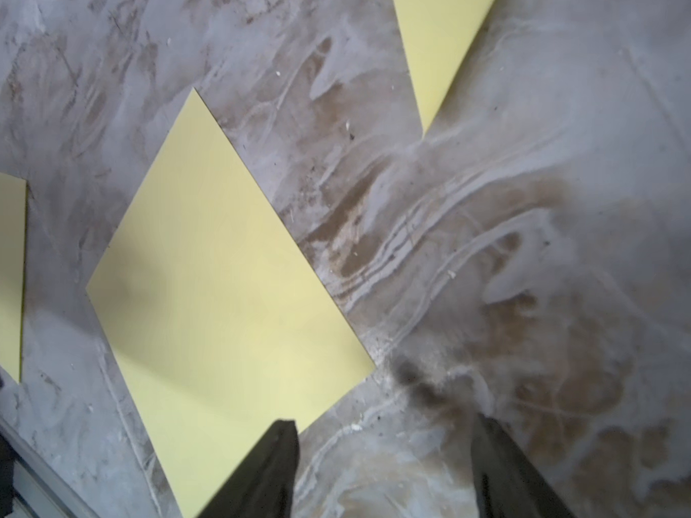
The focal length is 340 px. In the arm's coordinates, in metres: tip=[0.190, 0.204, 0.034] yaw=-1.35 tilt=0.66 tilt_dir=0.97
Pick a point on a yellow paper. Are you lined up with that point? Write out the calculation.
Yellow paper: pixel (235, 343)
Going straight down, the gripper lands at: (418, 403)
Error right in the image ≈ -0.088 m
Error up in the image ≈ 0.007 m
Image right, in the arm's axes = (cos(yaw), sin(yaw)) = (cos(-1.35), sin(-1.35)) = (0.219, -0.976)
Image up, in the arm's axes = (-sin(yaw), cos(yaw)) = (0.976, 0.219)
Move = error right × image right + error up × image up = -0.088 × (0.219, -0.976) + 0.007 × (0.976, 0.219) = (-0.012, 0.087) m
Goal = tip + move = (0.190, 0.204) + (-0.012, 0.087) = (0.178, 0.291) m
Length of the move = √((-0.012)² + 0.087²) = 0.088 m
Lined up (within 0.02 m)? 0.088 ≥ 0.02, so no
